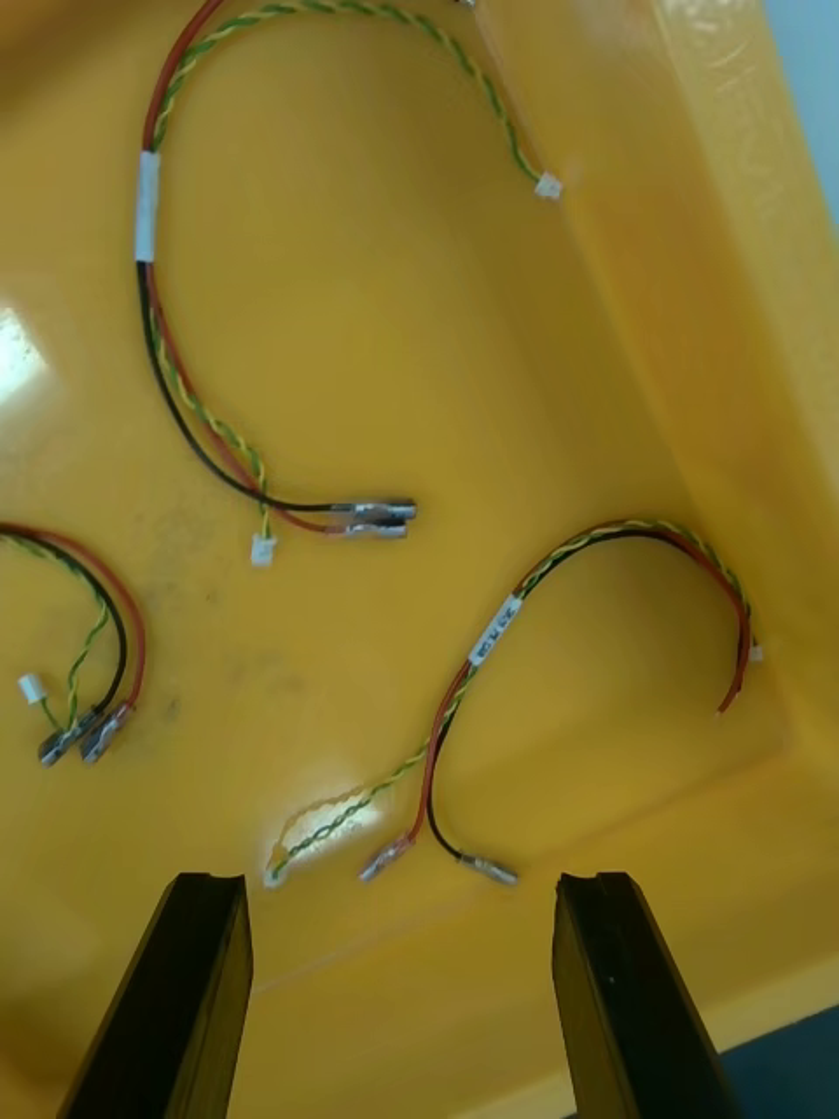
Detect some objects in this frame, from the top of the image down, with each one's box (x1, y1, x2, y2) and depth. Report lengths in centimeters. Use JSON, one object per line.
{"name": "yellow plastic bin", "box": [0, 0, 839, 1119], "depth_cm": 17.0}
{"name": "wire harness", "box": [135, 0, 561, 566], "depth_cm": 18.2}
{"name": "wire harness", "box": [264, 518, 759, 888], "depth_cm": 19.5}
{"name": "wire harness", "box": [0, 523, 145, 766], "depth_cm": 20.5}

